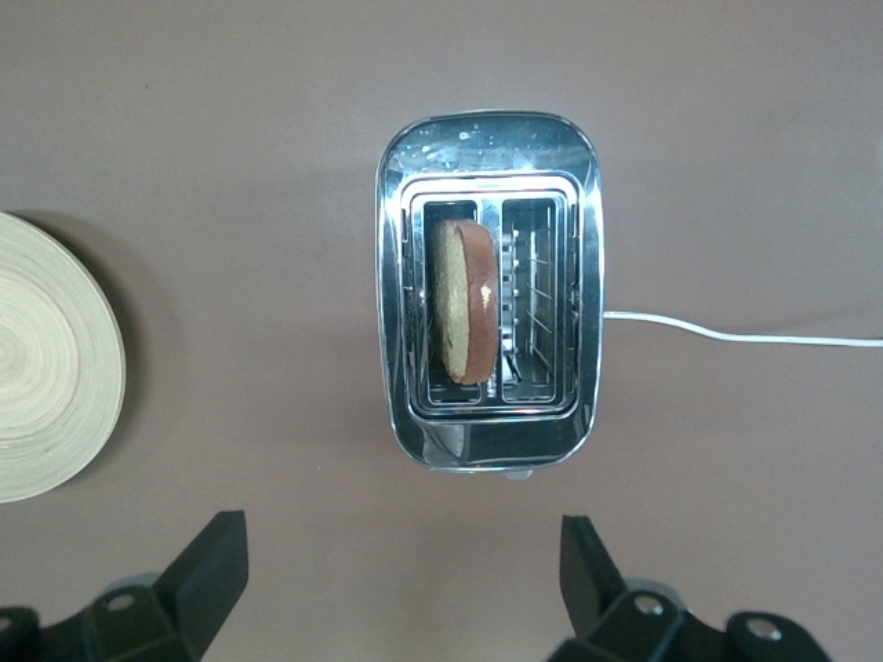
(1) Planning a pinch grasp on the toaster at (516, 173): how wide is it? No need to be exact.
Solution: Approx. 15 cm
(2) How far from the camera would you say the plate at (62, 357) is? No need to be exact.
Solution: Approx. 55 cm
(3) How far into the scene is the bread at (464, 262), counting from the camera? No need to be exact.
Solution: Approx. 32 cm
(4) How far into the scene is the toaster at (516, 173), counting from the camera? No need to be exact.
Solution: Approx. 35 cm
